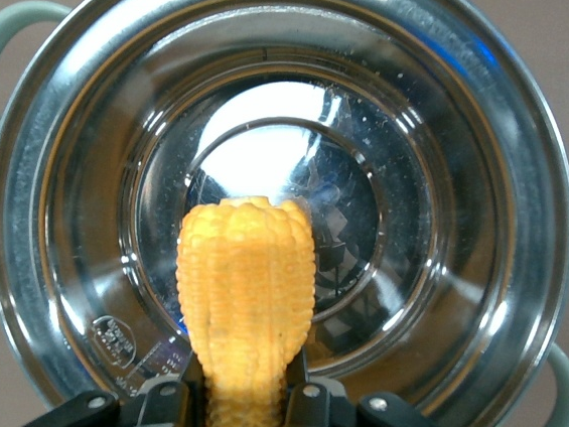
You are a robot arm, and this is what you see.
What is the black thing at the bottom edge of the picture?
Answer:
A robot gripper
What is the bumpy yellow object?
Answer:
It is a corn cob.
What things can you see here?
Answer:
A corn cob, a shiny metal pot with pale green handles, and a black gripper.
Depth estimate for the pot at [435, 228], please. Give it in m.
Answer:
0.225 metres.
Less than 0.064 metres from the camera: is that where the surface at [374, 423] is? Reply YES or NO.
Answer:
NO.
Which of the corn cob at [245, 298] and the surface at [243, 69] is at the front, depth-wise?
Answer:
The corn cob at [245, 298].
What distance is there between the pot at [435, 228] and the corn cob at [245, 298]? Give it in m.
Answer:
0.144 metres.
